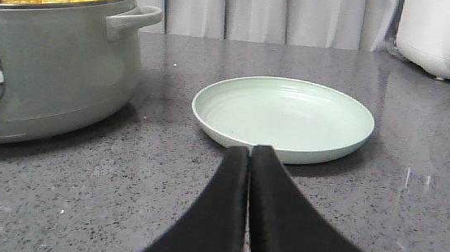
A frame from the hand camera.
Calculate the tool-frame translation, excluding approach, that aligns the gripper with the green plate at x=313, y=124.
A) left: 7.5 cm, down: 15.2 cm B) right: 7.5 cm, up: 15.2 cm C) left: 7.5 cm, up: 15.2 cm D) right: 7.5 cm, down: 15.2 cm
D
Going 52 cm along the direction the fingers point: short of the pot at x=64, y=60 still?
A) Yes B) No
B
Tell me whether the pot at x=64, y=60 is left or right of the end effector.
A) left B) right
A
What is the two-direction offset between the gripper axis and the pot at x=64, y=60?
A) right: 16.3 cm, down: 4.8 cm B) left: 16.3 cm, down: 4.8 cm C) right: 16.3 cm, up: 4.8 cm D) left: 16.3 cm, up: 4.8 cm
B
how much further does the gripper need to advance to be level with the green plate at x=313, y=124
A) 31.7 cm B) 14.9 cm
A
